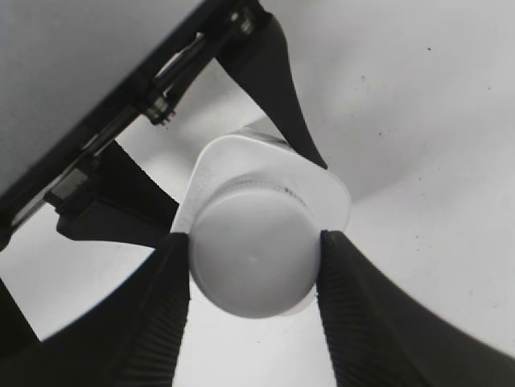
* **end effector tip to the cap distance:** 0.007 meters
